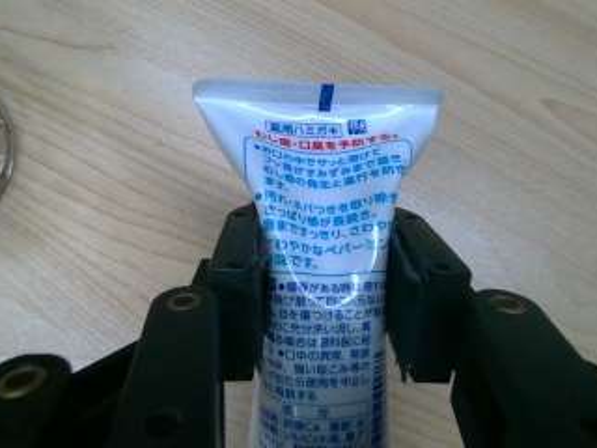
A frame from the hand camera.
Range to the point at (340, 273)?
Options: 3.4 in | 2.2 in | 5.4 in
3.4 in
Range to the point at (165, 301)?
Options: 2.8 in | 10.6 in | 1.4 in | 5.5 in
2.8 in
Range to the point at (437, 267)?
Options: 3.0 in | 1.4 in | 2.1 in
3.0 in
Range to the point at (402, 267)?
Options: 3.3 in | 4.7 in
3.3 in
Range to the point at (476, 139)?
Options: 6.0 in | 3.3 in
6.0 in
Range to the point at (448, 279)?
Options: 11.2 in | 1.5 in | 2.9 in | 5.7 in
2.9 in
